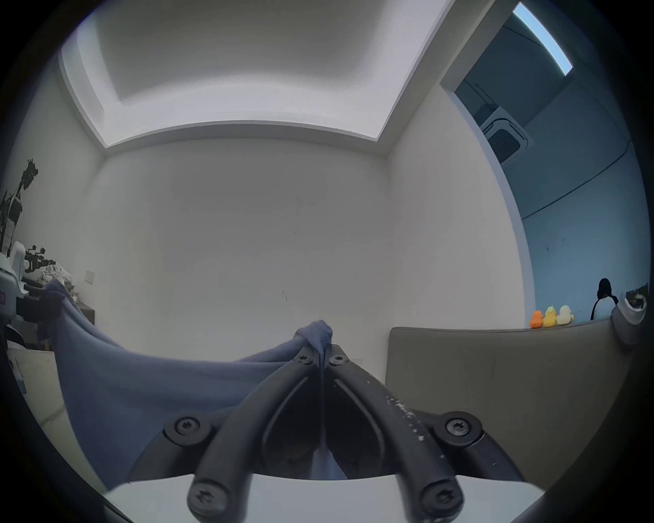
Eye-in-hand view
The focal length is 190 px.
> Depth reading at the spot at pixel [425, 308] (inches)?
That's 33.8 inches.
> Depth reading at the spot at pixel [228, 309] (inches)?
That's 38.8 inches.
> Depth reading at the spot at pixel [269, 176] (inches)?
That's 48.8 inches.
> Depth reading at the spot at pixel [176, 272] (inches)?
That's 38.1 inches.
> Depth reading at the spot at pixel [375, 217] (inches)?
That's 51.0 inches.
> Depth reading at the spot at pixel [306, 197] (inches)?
That's 49.0 inches.
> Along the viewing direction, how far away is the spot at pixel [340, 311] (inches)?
Estimated at 43.1 inches.
